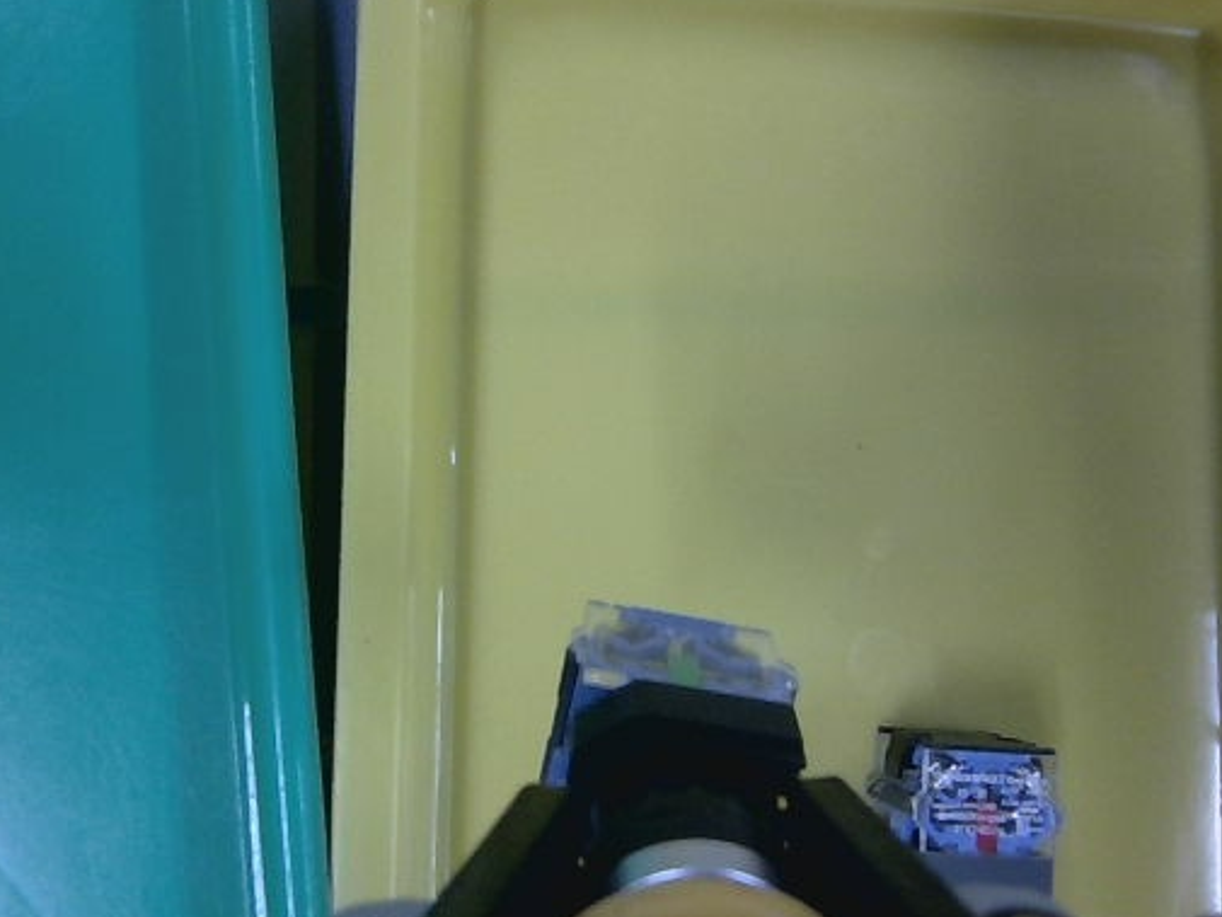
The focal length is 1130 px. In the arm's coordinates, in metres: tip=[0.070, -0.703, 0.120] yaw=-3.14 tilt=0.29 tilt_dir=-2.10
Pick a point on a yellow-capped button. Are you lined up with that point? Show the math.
Yellow-capped button: at (676, 819)
Spot straight below the gripper: (578, 737)
Offset right in the image ≈ -0.005 m, ignoring height (the point only appears right of the landing spot because of the viewpoint)
Offset up in the image ≈ 0.006 m, ignoring height (the point only appears below the landing spot because of the viewpoint)
Image right, in the arm's axes = (cos(yaw), sin(yaw)) = (cos(-3.14), sin(-3.14)) = (-1.000, -0.002)
Image up, in the arm's axes = (-sin(yaw), cos(yaw)) = (0.002, -1.000)
Move = offset right × image right + offset up × image up = -0.005 × (-1.000, -0.002) + 0.006 × (0.002, -1.000) = (0.005, -0.006) m
Target = tip + move = (0.070, -0.703) + (0.005, -0.006) = (0.075, -0.709) m
Length of the move = √(0.005² + (-0.006)²) = 0.008 m
Lined up (within 0.02 m)? 0.008 < 0.02, so yes
